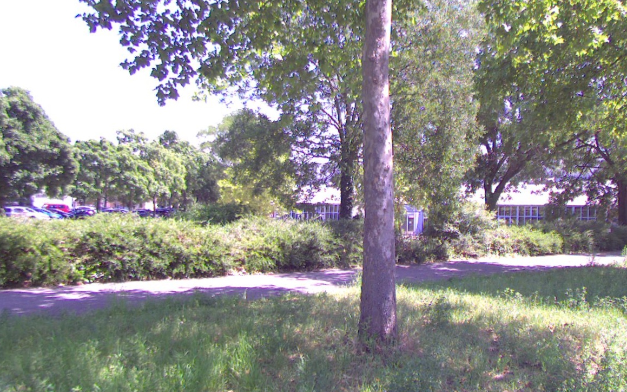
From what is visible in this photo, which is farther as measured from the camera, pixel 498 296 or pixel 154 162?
pixel 154 162

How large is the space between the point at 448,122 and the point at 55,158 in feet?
104

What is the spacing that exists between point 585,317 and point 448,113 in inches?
439

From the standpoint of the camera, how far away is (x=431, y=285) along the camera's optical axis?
10.5m

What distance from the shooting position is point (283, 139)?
1916 centimetres

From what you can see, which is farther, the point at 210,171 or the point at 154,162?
the point at 210,171

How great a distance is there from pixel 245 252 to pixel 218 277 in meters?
1.32

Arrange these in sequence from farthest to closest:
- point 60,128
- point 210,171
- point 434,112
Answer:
point 210,171, point 60,128, point 434,112

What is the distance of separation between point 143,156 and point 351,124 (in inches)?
2074

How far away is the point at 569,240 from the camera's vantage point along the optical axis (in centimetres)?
2297

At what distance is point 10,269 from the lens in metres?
10.2

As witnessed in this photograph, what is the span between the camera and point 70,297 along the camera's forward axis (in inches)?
358

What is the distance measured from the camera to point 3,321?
20.9ft

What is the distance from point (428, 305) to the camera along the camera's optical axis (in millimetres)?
8218

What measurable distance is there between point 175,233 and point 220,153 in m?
8.69

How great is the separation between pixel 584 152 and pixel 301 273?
3542 centimetres

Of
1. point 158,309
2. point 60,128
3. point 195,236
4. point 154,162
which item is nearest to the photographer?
point 158,309

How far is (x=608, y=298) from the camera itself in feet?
26.4

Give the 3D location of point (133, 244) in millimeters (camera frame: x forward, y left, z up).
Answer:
(11466, 3762, -991)

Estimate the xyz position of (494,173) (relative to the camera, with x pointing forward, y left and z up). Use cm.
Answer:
(3297, -1134, 133)

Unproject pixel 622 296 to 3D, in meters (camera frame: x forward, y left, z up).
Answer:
(8.28, -4.97, -1.55)

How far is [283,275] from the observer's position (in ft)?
41.7

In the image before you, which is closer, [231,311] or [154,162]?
[231,311]
